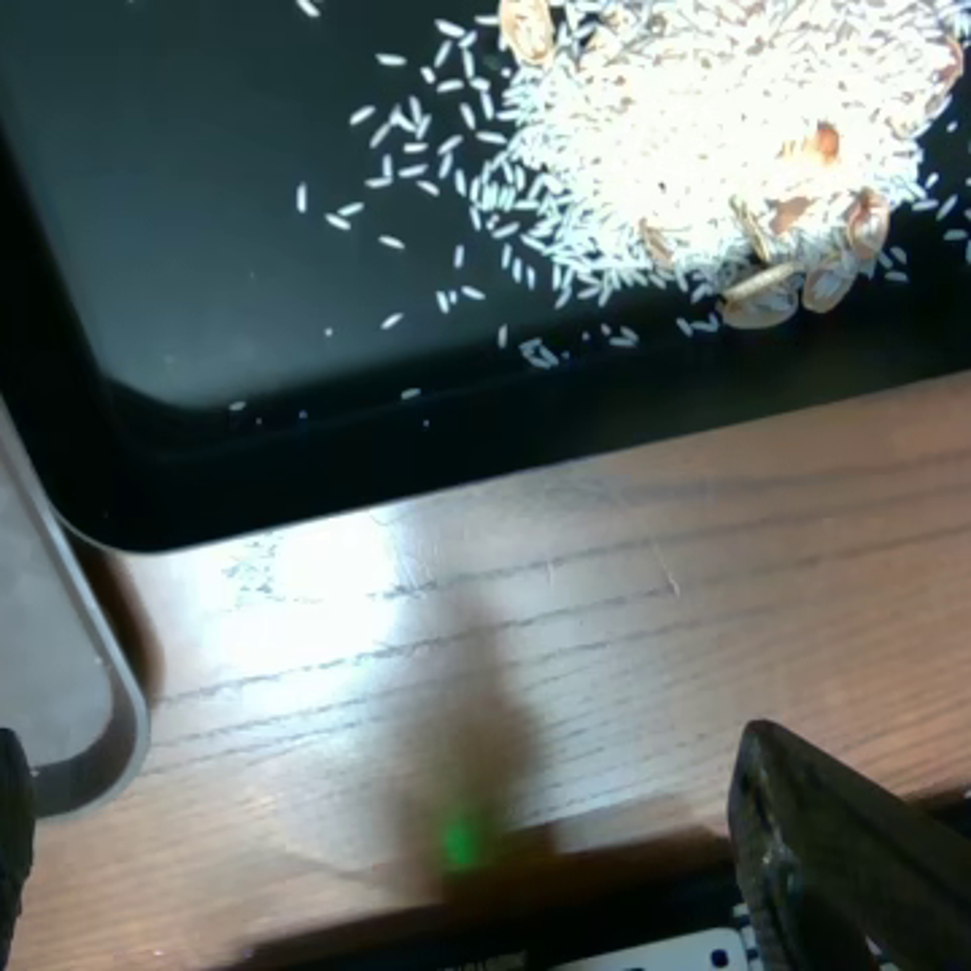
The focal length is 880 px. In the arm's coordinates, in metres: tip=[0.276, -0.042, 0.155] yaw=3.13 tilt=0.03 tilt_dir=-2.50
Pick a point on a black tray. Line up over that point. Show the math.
Black tray: at (176, 98)
Going straight down, the gripper lands at: (352, 370)
Gap right in the picture: about -0.044 m
Gap up in the picture: about 0.070 m
Picture right, in the arm's axes = (cos(yaw), sin(yaw)) = (cos(3.13), sin(3.13)) = (-1.000, 0.012)
Picture up, in the arm's axes = (-sin(yaw), cos(yaw)) = (-0.012, -1.000)
Move = gap right * picture right + gap up * picture up = -0.044 * (-1.000, 0.012) + 0.070 * (-0.012, -1.000) = (0.043, -0.071) m
New position = tip + move = (0.276, -0.042) + (0.043, -0.071) = (0.319, -0.113) m
Length of the move = sqrt(0.043^2 + (-0.071)^2) = 0.083 m
Lined up to begin with (within 0.02 m)? 0.083 >= 0.02, so no
